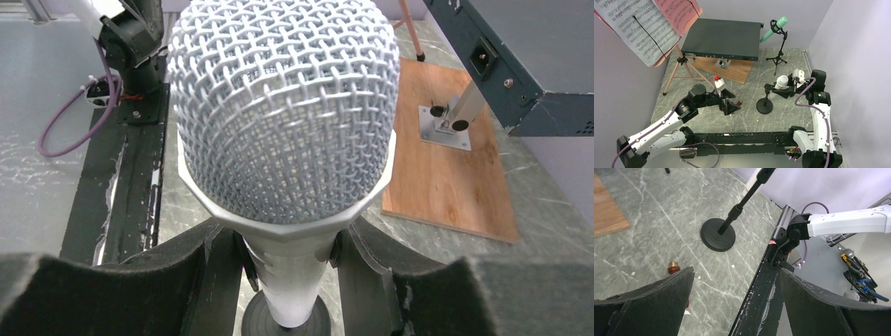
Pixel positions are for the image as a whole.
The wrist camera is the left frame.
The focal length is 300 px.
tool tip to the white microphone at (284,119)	9.5cm
